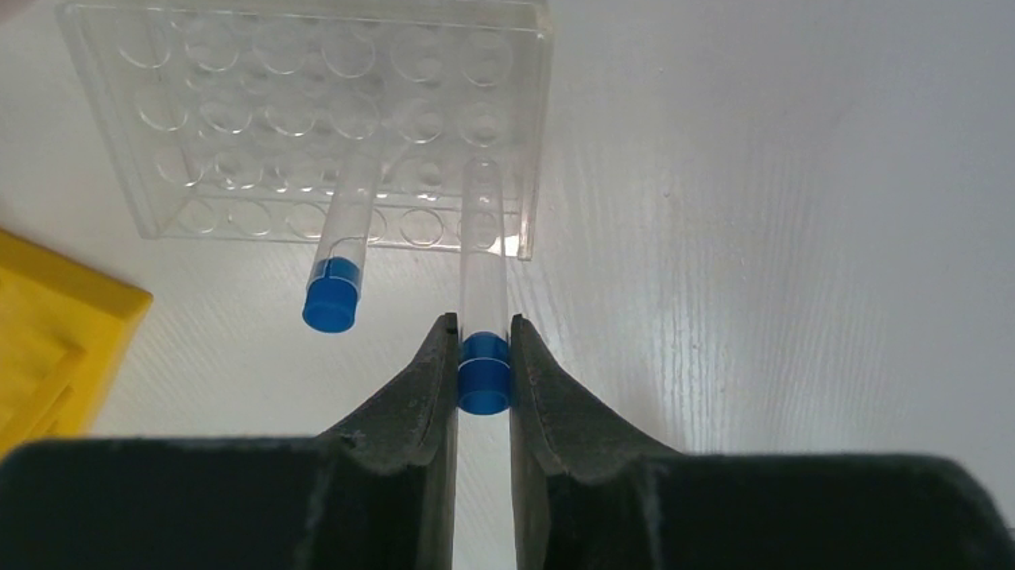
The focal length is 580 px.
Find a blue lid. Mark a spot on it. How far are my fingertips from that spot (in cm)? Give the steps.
Where the fingertips would meet: at (486, 326), depth ≈ 14.9 cm
Blue lid: at (330, 293), depth ≈ 14.0 cm
Ahead = object depth - fingertip depth = 14.0 - 14.9 = -0.9 cm
Right of the fingertips ≈ -3.7 cm
Down from the fingertips ≈ -0.9 cm
Distance = sqrt(ahead^2 + right^2 + down^2) = sqrt((-0.9)^2 + (-3.7)^2 + (-0.9)^2) = 3.9 cm
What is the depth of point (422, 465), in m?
0.06
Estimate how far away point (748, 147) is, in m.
0.21
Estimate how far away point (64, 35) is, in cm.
18.9
